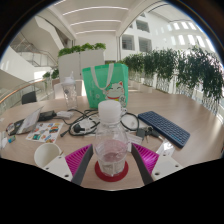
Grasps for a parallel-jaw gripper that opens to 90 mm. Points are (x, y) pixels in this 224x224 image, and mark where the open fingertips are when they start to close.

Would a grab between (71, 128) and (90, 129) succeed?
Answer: Yes

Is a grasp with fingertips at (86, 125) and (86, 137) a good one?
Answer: No

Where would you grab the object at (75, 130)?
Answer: [[78, 134], [80, 123]]

